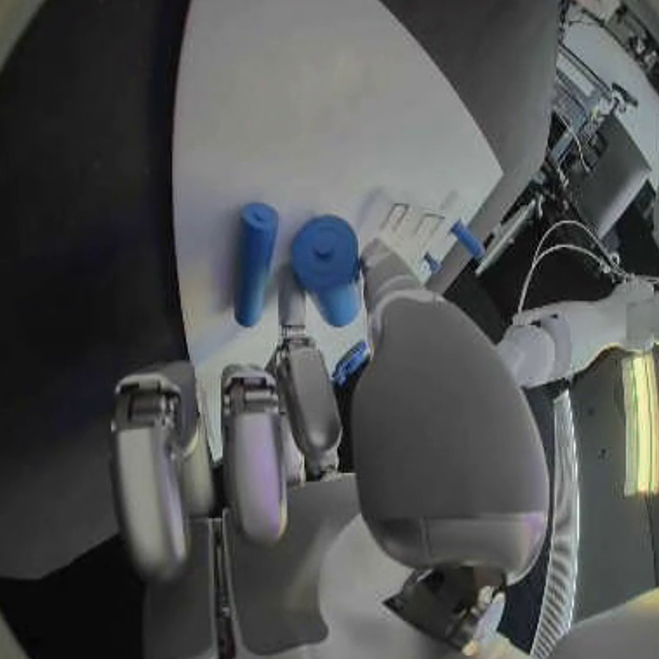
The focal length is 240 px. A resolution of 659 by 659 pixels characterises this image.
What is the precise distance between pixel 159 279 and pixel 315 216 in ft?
0.253

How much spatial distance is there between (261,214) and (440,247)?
28.6 centimetres

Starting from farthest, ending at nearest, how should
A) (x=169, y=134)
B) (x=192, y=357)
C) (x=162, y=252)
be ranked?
(x=192, y=357)
(x=162, y=252)
(x=169, y=134)

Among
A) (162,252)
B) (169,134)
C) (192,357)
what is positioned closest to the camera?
(169,134)

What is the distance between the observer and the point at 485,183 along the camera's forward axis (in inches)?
9.50

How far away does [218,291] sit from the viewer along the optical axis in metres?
0.105

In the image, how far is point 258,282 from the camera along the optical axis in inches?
3.74

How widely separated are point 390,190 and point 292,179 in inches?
2.94

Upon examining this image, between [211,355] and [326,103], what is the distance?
12.2 centimetres

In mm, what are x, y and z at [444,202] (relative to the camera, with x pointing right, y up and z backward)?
(112, 102, -203)

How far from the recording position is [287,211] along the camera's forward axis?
0.101 meters

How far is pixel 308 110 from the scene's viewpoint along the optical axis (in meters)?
0.072

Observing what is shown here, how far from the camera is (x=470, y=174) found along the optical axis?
0.194 m

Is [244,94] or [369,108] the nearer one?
[244,94]

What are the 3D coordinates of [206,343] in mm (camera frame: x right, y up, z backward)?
(-70, -6, -123)

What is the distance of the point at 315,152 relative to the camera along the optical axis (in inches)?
3.46

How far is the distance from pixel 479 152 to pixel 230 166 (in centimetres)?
22.3

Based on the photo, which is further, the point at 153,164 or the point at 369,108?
the point at 369,108

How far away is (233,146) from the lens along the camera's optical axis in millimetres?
66

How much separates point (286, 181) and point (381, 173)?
0.202 ft

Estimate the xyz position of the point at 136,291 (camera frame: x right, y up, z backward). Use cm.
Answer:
(-7.8, 1.3, -7.6)

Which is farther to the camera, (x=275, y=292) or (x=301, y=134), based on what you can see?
(x=275, y=292)

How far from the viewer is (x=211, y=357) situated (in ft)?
0.440
